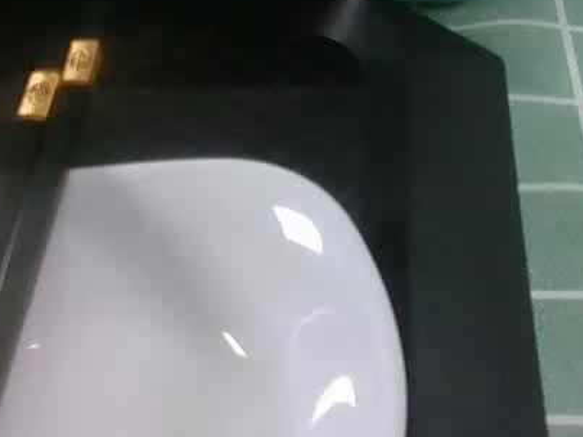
please estimate depth for pixel (428,55)
In cm, please. Round it. -> 35 centimeters
Measure how far pixel (301,384) and the plate at (171,418) are from each other. In cm, please. Round it. -> 3 centimeters
How far off is pixel (530,31) from whoever took this picture (cm)? Round it. -> 41 centimeters
